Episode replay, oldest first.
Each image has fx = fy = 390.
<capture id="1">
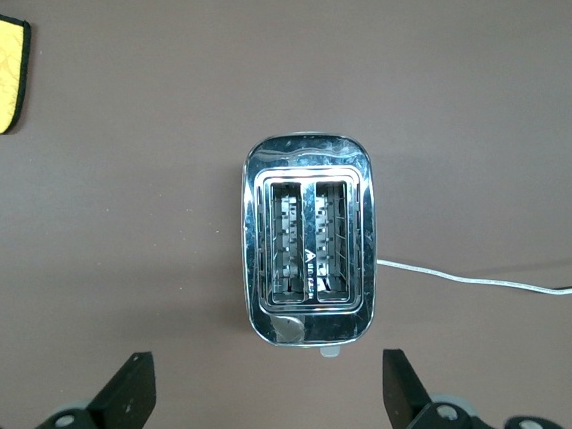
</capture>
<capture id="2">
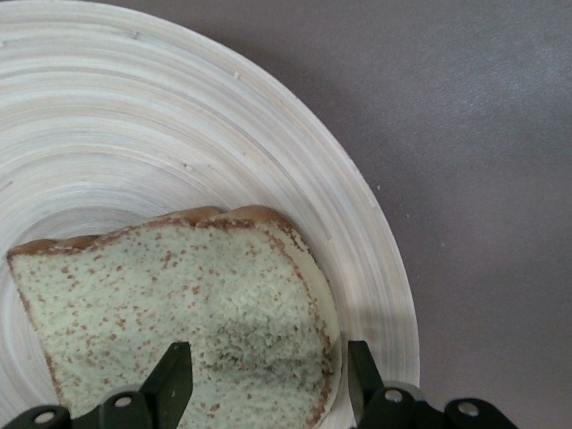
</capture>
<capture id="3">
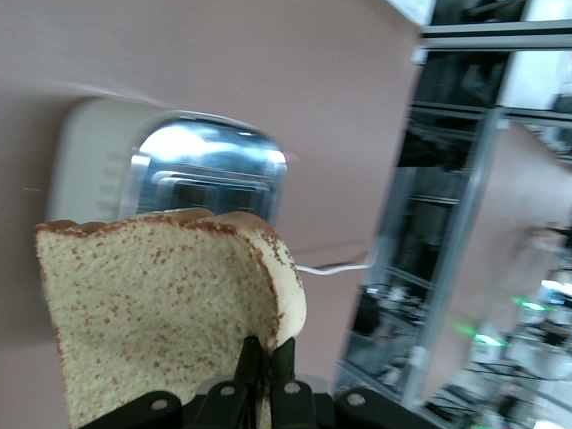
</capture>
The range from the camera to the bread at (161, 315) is 17 cm.
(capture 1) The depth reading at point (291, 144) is 44 cm.
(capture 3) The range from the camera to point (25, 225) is 40 cm.
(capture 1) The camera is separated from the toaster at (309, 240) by 45 cm.
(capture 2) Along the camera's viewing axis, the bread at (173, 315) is 16 cm out.
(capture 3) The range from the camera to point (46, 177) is 40 cm.
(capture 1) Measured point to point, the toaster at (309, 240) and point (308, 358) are 27 cm apart.
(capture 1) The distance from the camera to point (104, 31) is 63 cm.
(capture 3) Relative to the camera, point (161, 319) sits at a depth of 17 cm.
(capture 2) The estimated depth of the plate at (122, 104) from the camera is 16 cm.
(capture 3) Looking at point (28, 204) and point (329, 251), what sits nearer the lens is point (28, 204).
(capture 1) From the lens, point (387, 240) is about 62 cm away.
